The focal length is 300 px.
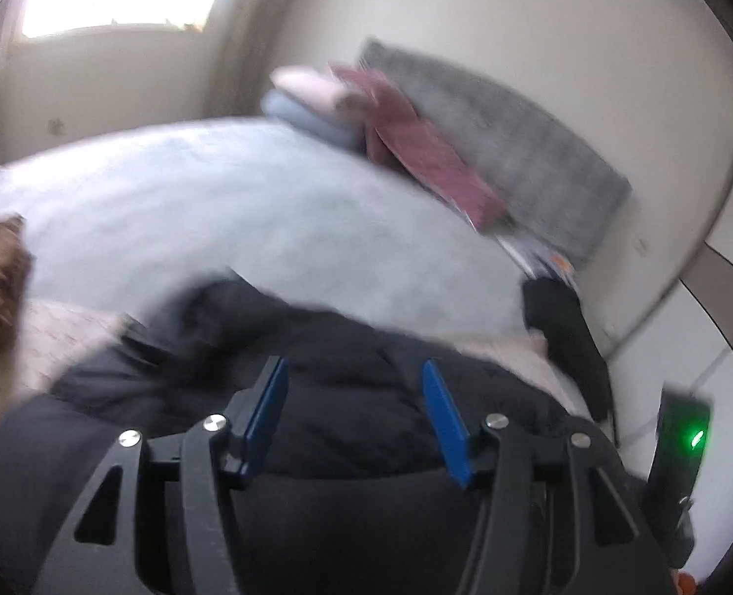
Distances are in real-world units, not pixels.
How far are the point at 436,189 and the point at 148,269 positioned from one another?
45.00 inches

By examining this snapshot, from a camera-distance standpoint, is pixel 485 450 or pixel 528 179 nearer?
pixel 485 450

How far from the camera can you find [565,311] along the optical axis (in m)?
0.733

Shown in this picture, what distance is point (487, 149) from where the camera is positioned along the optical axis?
1.415m

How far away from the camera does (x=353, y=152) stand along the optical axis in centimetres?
132.0

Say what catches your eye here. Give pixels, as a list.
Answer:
- black puffer jacket (348, 392)

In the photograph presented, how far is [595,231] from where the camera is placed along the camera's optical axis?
1.259 m

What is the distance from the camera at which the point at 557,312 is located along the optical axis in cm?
70.5

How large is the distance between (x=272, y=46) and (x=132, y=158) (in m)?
1.711

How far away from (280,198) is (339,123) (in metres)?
0.756

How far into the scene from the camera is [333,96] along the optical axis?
3.711 feet

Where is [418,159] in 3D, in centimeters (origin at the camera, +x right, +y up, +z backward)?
(23.6, 62.4, -126.3)

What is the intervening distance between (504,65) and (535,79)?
19.4 centimetres

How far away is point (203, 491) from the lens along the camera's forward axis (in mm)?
51

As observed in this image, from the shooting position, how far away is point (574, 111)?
3.691ft

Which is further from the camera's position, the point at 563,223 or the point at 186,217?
the point at 563,223

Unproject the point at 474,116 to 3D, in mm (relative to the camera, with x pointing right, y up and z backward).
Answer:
(600, 996, -1386)

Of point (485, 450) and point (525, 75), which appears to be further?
point (525, 75)
